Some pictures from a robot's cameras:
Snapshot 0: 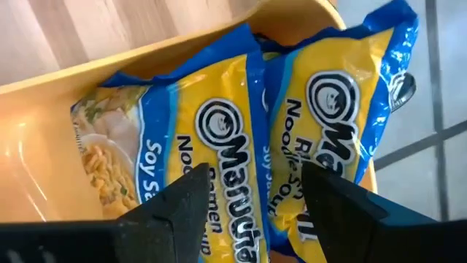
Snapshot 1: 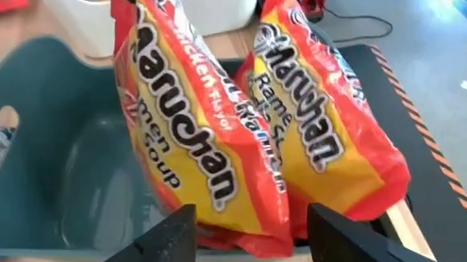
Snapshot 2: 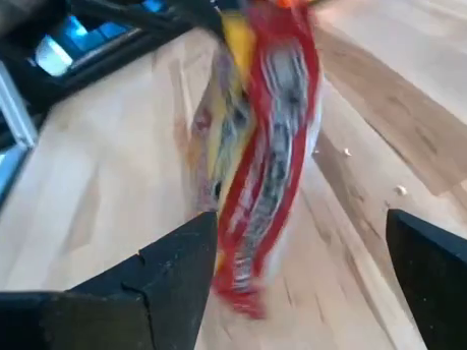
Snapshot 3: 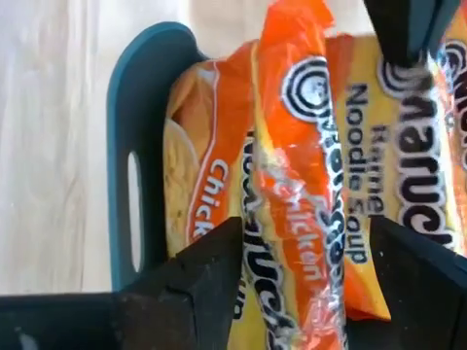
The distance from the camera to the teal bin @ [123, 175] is 0.111 m.
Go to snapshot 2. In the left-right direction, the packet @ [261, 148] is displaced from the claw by 0.015 m left.
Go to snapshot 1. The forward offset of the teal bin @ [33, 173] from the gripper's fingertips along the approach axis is 0.094 m.
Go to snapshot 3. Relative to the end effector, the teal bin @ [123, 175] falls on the left.
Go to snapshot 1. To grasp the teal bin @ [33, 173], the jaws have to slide left.
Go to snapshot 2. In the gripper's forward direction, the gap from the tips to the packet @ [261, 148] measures 0.023 m.
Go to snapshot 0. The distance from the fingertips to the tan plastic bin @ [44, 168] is 0.145 m.
